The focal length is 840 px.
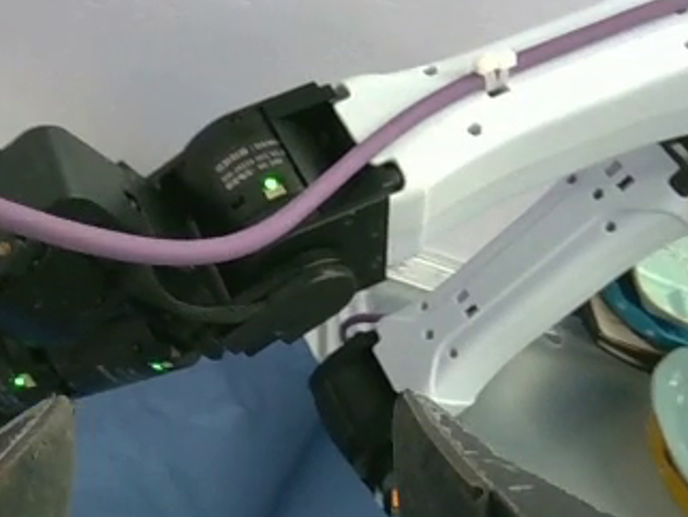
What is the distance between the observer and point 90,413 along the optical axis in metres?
0.570

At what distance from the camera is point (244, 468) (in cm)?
59.3

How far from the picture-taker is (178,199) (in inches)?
12.91

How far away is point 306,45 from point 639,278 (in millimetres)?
409

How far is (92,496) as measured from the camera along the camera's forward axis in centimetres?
52.7

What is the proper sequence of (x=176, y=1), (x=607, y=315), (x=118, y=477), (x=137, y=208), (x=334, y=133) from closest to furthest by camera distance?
(x=137, y=208) → (x=334, y=133) → (x=118, y=477) → (x=176, y=1) → (x=607, y=315)

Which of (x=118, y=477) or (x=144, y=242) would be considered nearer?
(x=144, y=242)

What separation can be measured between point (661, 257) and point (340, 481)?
1.699 ft

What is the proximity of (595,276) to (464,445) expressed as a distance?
367 mm

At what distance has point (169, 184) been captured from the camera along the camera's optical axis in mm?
332

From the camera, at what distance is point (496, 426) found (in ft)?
2.456

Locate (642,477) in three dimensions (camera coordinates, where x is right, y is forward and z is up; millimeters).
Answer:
(269, 788, -201)

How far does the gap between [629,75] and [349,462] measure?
29.0cm

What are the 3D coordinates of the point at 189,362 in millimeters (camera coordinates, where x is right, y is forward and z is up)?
(-61, 320, -40)

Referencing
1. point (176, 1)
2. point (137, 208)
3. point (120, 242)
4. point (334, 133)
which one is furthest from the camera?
point (176, 1)

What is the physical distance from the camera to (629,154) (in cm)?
43.7

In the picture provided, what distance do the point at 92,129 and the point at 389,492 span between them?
44.2 cm

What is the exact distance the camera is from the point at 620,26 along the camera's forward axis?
0.352 m

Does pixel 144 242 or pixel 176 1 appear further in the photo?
pixel 176 1

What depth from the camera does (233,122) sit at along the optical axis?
0.321 meters

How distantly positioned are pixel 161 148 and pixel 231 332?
0.510m

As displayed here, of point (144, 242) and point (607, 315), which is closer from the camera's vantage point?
point (144, 242)

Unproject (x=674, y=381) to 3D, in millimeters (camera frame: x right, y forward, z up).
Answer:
(306, 817, -116)
